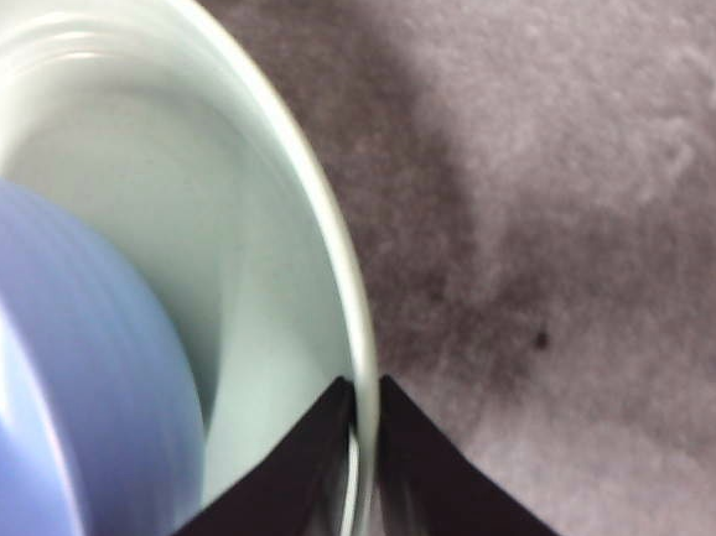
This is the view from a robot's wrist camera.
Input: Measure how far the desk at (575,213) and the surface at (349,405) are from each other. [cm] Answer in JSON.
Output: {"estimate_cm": 5.8}
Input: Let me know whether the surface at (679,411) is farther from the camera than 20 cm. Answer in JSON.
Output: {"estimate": false}
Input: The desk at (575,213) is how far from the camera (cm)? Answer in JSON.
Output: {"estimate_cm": 11.1}
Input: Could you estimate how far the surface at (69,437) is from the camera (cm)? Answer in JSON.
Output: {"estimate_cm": 8.9}
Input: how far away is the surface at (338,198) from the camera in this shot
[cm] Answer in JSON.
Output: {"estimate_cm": 13.1}
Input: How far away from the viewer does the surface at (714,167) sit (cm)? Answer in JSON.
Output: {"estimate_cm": 10.1}
